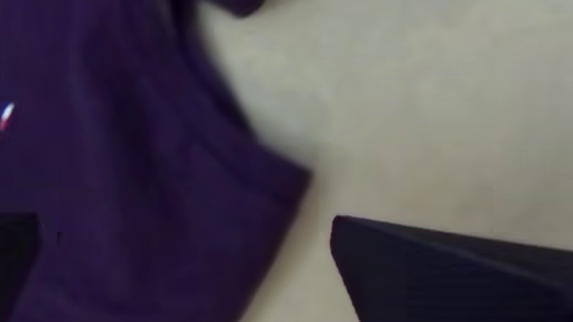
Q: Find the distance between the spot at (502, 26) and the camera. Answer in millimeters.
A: Approx. 182 millimeters.
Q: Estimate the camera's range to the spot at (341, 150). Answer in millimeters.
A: Approx. 184 millimeters.
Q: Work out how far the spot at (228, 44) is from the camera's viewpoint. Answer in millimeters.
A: Approx. 189 millimeters.
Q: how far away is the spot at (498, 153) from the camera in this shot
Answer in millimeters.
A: Approx. 180 millimeters.
